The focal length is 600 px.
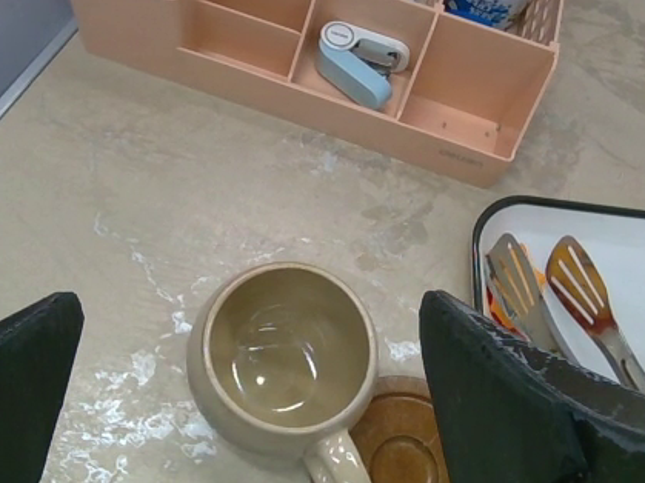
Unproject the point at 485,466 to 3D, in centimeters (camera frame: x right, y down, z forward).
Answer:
(2.8, 3.9, 10.7)

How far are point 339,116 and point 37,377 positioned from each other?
0.331m

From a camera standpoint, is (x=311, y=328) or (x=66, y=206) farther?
(x=66, y=206)

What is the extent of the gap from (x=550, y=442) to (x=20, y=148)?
41.2 centimetres

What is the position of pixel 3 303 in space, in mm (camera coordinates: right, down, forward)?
(-199, 39, 363)

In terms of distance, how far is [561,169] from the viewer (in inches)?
18.39

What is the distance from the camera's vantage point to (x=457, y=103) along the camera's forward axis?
46.3 centimetres

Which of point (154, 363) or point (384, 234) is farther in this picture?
point (384, 234)

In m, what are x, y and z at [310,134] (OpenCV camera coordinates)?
(-0.010, -0.080, 0.443)

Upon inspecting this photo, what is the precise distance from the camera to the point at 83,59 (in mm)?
438

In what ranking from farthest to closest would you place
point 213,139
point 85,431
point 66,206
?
point 213,139
point 66,206
point 85,431

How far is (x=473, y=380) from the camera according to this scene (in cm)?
11.2

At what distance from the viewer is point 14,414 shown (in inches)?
4.26

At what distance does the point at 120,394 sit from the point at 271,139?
0.667ft

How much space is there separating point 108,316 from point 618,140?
0.407 m

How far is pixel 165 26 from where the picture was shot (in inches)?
15.29

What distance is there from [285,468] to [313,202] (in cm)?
17.4

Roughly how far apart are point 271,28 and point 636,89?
317 millimetres

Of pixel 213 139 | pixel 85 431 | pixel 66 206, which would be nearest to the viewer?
pixel 85 431

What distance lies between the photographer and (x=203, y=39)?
1.403ft

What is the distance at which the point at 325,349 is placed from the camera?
35.5cm

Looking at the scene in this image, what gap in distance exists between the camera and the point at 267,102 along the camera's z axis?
1.417 feet

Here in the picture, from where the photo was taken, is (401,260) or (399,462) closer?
(399,462)
